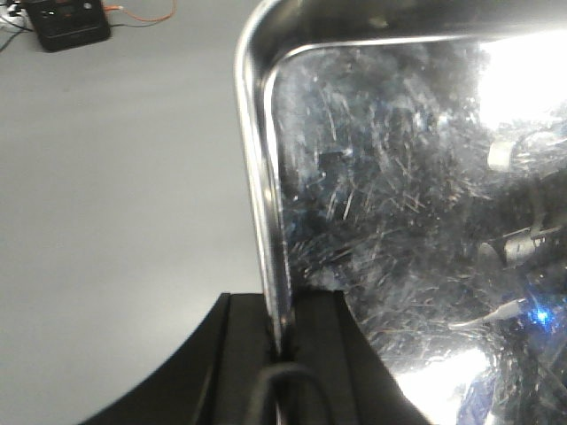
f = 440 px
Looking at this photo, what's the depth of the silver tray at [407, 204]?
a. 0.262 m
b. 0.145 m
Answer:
b
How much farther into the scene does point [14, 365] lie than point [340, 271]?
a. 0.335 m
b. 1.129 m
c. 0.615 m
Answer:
b
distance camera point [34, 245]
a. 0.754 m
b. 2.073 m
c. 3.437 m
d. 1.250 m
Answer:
d
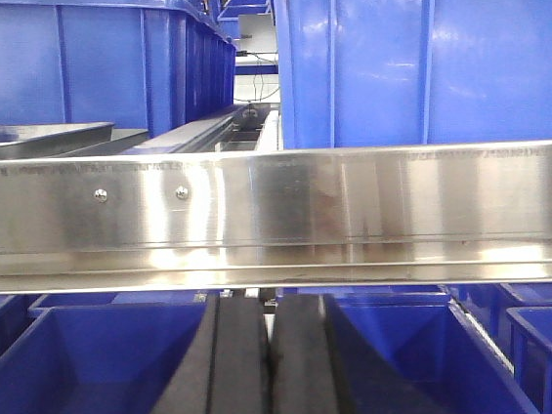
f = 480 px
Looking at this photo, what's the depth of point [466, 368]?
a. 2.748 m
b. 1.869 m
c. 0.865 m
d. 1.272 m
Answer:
c
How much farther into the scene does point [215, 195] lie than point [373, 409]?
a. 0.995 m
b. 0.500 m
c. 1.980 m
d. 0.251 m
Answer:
d
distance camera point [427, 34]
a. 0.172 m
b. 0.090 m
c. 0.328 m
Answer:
c
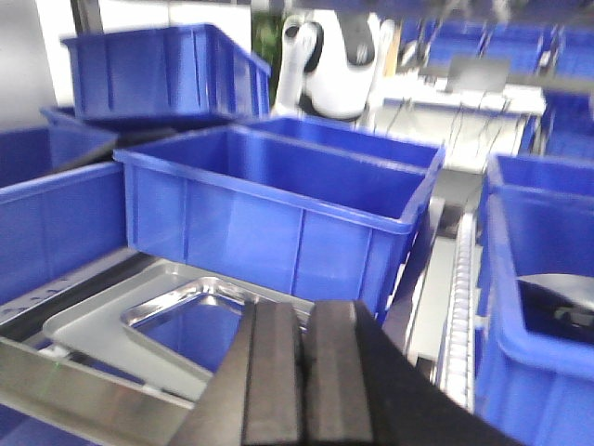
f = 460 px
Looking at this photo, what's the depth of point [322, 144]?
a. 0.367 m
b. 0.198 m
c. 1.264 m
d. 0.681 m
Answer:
c
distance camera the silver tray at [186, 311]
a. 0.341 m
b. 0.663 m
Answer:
b
